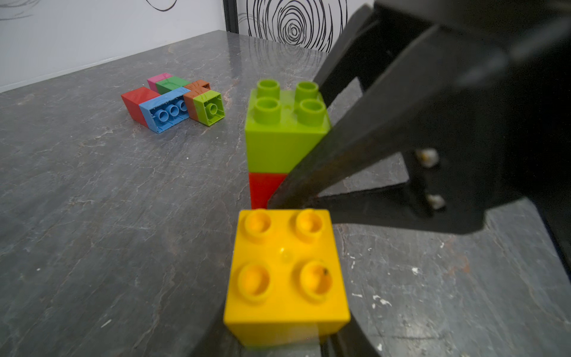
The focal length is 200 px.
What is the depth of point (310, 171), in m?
0.070
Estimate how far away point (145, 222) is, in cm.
17.3
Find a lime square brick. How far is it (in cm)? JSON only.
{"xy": [288, 123], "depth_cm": 7.3}
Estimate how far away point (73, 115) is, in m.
0.276
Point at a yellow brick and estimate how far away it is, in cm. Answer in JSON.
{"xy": [286, 299], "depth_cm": 5.4}
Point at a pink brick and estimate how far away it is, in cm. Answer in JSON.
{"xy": [157, 78], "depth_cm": 29.4}
